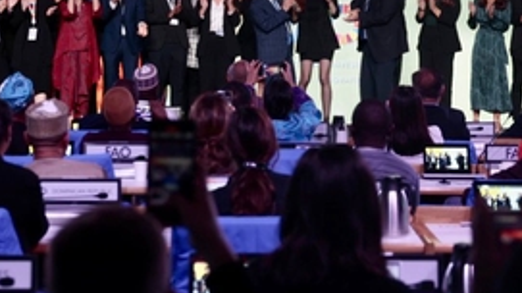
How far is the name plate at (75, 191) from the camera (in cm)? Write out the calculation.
Edges: (41, 191), (120, 191)
Physical size: about 32.2 cm
Apparent size = 120 - 41 = 79 px
Focal length: about 1580 px
Depth = focal length * physical size / apparent size = 1580 * 32.2 / 79 = 644.0 cm
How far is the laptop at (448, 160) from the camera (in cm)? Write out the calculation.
Edges: (423, 158), (475, 158)
Physical size: about 26.4 cm
Apparent size = 475 - 423 = 52 px
Depth = focal length * physical size / apparent size = 1580 * 26.4 / 52 = 802.2 cm
